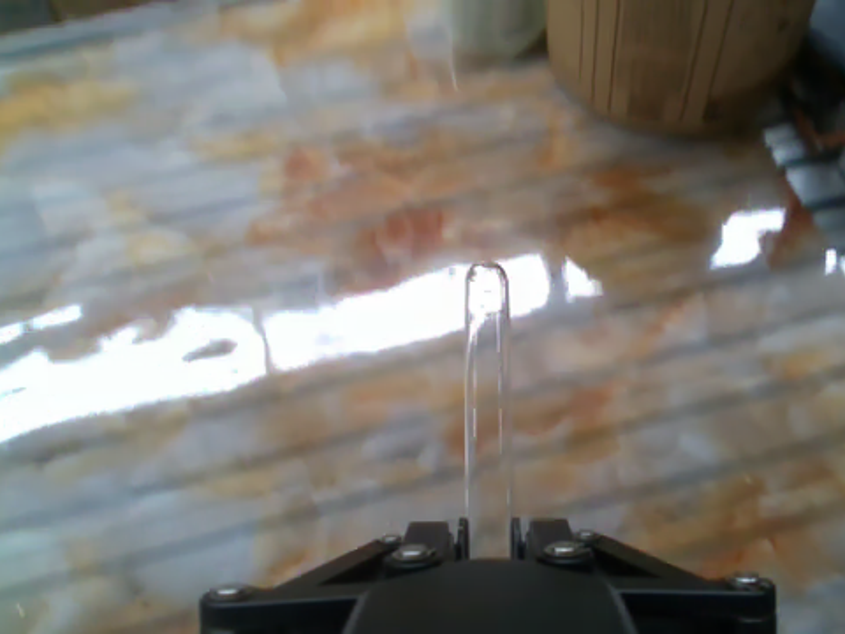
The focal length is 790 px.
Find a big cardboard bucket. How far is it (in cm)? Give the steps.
Pixel: (676, 64)
Edges: (553, 66), (787, 66)
Span in pixels = 787 − 553 = 234 px
Physical span ≈ 17.2 cm
Distance = focal length × physical span / span in pixels = 790 × 17.2 / 234 = 58.1 cm
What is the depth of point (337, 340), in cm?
53.7
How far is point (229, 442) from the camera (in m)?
0.506
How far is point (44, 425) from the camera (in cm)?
51.6
